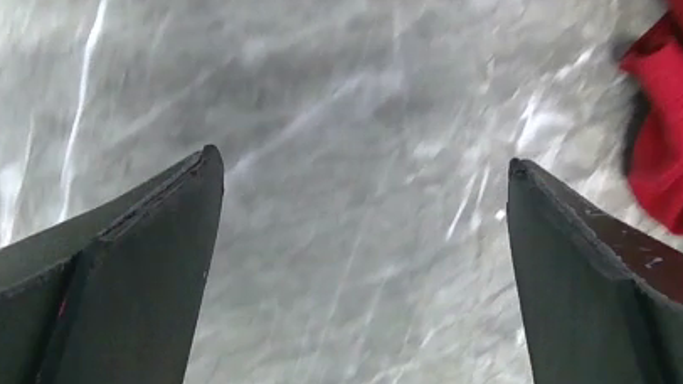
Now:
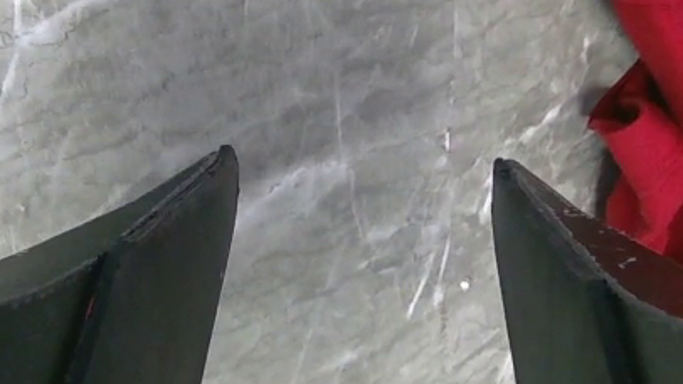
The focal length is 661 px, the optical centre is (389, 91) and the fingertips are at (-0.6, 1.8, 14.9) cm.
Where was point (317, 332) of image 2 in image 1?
[364, 240]
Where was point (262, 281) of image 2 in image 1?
[320, 180]
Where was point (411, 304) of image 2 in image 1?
[450, 226]
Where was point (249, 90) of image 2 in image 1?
out of view
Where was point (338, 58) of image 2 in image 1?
out of view
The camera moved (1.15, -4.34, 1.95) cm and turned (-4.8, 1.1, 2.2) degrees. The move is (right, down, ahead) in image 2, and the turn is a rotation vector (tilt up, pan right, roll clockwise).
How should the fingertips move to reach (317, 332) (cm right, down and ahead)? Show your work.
Same point in image 1: (364, 240)
Lens distortion: small
Corrected for the turn = (364, 240) rotated by (4.8, -1.1, -2.2) degrees = (356, 184)
Disparity in y = 184 - 332 = -148 px
Pixels from centre = 184 - 91 = 93 px
Depth = (focal length * move down - pixels from centre * move ahead) / disparity = (661 * (-4.34) - 93 * 1.95) / (-148) = (-2868.74 - 181.35) / (-148) = -3050.09 / (-148) = 20.6 cm
Right of the camera = (x - centre x) * depth / focal length = (317 - 389) * 20.6 / 661 = -2.2 cm
Down from the camera = (y - centre y) * depth / focal length = (332 - 91) * 20.6 / 661 = 7.5 cm
From the fingertips = (right, down, depth) - fingertips = (-2.2, 7.5, 20.6) - (-0.6, 1.8, 14.9) = (-1.6, 5.7, 5.7) cm
Between the fingers? no
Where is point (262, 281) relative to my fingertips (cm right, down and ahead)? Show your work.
Same point in image 1: (320, 180)
Lens distortion: small
Corrected for the turn = (320, 180) rotated by (4.8, -1.1, -2.2) degrees = (310, 127)
Disparity in y = 127 - 281 = -154 px
Pixels from centre = 127 - 91 = 36 px
Depth = (focal length * move down - pixels from centre * move ahead) / disparity = (661 * (-4.34) - 36 * 1.95) / (-154) = (-2868.74 - 70.2) / (-154) = -2938.94 / (-154) = 19.1 cm
Right of the camera = (x - centre x) * depth / focal length = (262 - 389) * 19.1 / 661 = -3.7 cm
Down from the camera = (y - centre y) * depth / focal length = (281 - 91) * 19.1 / 661 = 5.5 cm
From the fingertips = (right, down, depth) - fingertips = (-3.7, 5.5, 19.1) - (-0.6, 1.8, 14.9) = (-3.1, 3.7, 4.2) cm
Between the fingers? no
